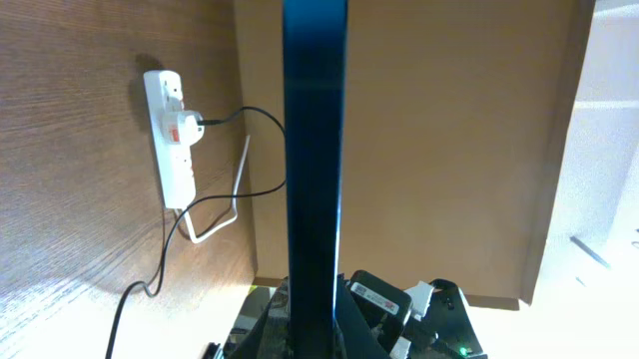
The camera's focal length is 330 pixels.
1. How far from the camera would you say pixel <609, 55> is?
205.5 cm.
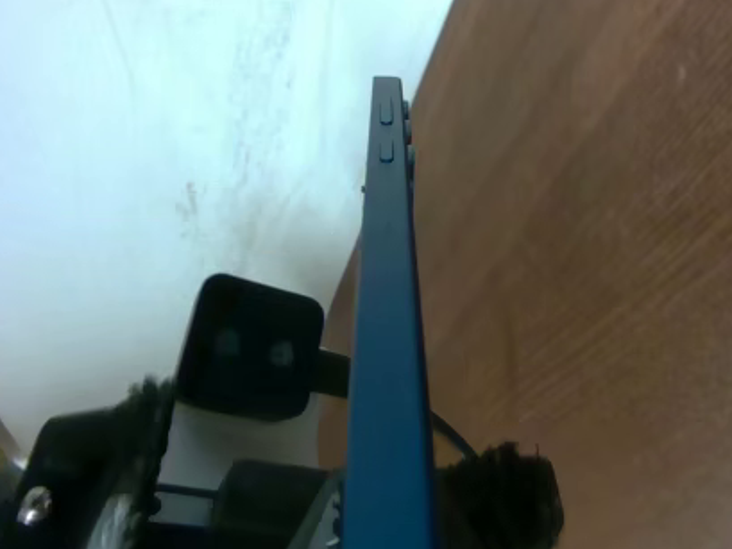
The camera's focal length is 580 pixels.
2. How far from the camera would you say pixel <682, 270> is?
28.3 cm.
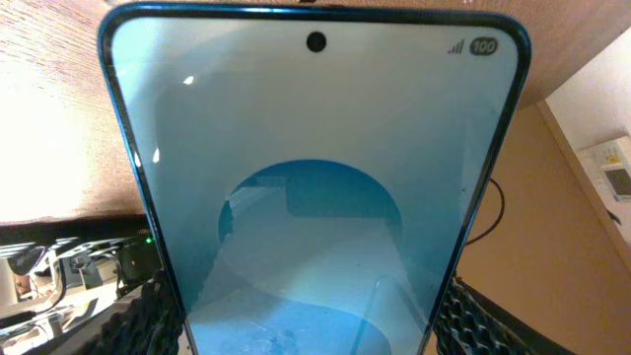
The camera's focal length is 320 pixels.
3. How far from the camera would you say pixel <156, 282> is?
8.5 cm.
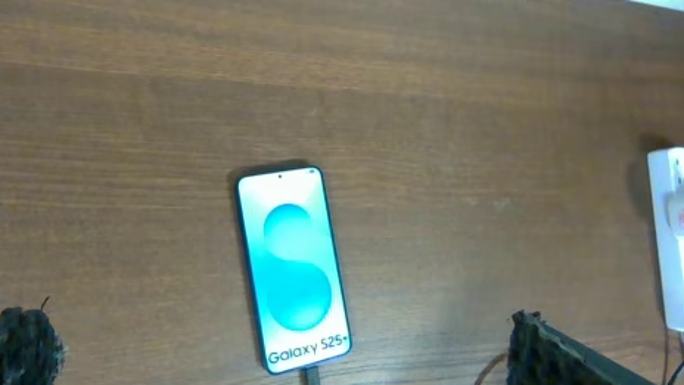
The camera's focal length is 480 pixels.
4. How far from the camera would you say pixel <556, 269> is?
52.7 cm.
